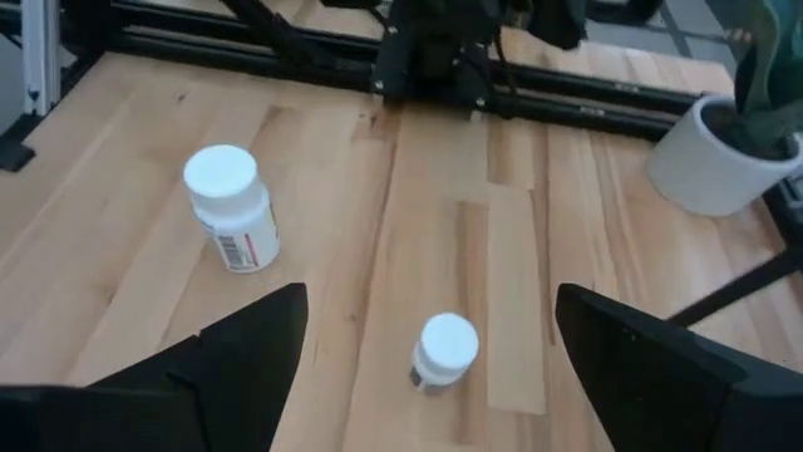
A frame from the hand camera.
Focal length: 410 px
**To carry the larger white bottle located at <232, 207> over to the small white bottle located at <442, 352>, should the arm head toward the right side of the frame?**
yes

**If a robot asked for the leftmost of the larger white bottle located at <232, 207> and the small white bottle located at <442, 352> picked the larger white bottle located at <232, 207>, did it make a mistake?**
no

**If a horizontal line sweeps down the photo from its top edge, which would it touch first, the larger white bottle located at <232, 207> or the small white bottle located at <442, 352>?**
the larger white bottle

